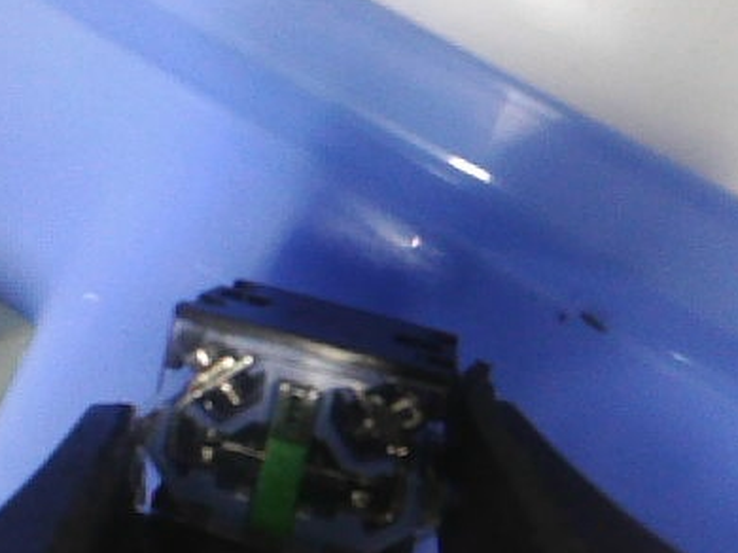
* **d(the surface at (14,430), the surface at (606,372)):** 10 centimetres
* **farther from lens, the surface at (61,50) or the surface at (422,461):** the surface at (61,50)
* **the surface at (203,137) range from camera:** 16 centimetres
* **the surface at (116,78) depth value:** 16 centimetres
